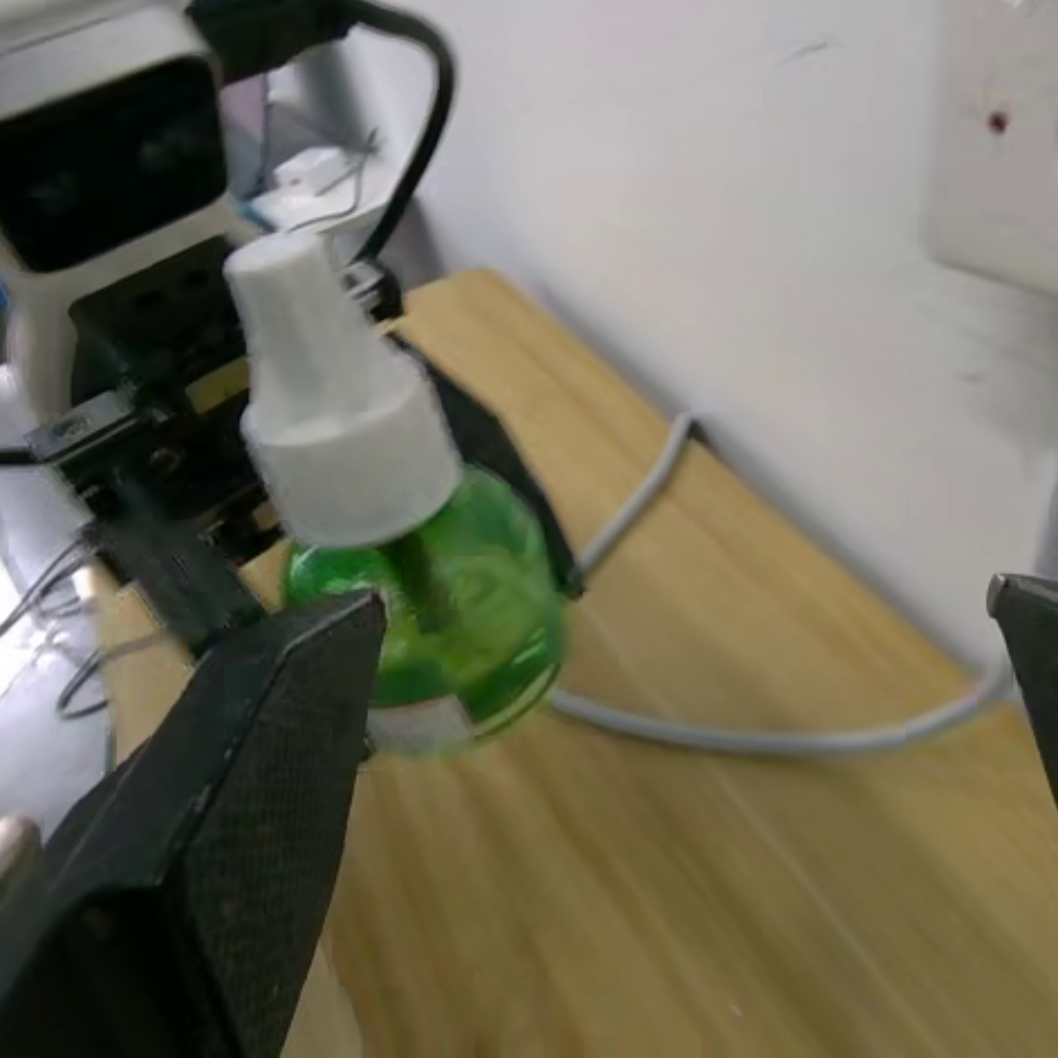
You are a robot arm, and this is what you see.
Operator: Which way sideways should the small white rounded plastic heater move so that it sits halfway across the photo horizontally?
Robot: Right.
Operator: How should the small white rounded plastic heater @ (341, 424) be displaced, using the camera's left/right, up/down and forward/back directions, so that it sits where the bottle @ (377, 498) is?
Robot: Right by 0.3 cm, down by 1.0 cm and forward by 0.7 cm.
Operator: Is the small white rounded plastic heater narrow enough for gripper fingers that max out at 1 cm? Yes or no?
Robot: No.
